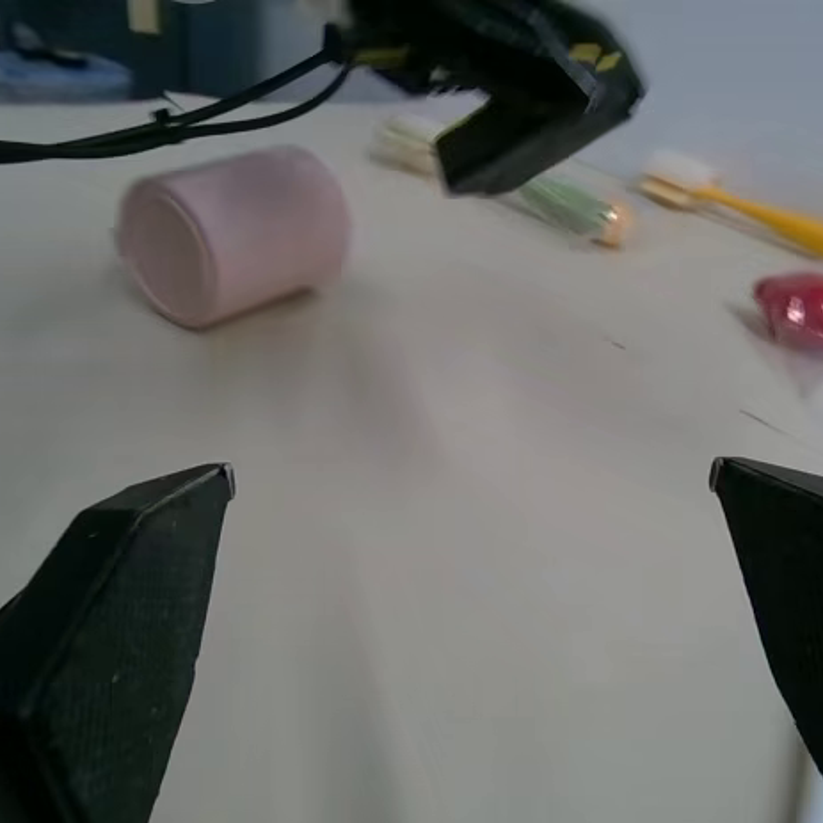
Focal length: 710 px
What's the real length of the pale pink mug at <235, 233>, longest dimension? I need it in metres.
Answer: 0.121m.
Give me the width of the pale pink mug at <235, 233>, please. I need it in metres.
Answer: 0.073m.
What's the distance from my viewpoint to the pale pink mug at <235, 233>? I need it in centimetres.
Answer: 33.8cm.
